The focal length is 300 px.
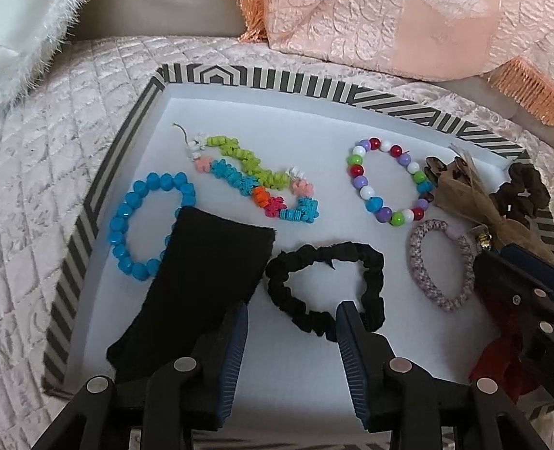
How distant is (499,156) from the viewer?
0.716 feet

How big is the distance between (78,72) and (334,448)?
1.292ft

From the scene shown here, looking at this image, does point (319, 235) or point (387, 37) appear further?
point (387, 37)

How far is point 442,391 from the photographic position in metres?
0.06

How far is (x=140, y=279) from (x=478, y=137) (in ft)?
0.92

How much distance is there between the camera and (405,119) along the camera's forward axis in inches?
8.38

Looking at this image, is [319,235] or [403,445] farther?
[319,235]

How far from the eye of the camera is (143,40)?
0.987ft

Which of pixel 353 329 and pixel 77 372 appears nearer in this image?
pixel 353 329

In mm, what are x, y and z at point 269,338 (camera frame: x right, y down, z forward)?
(-4, 59, 147)

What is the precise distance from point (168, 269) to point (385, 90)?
265 mm

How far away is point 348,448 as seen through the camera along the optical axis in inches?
4.11

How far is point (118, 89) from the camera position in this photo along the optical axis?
233mm

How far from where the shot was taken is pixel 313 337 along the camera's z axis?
0.15 metres

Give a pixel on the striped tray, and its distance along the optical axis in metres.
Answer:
[120,175], 0.166 metres

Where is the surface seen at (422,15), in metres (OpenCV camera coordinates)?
(0.140, -0.211, 0.216)

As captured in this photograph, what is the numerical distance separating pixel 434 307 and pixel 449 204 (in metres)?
0.08

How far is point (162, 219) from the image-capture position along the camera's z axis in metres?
0.17
